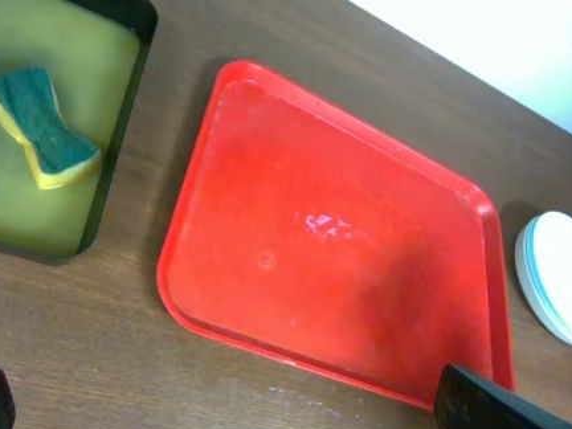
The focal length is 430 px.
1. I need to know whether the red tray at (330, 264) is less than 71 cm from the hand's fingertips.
yep
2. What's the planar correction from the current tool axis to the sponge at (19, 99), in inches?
left: 6.3 in / up: 0.9 in
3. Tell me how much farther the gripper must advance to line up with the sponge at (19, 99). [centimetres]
26.9 cm
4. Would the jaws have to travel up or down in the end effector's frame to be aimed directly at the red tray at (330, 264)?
down
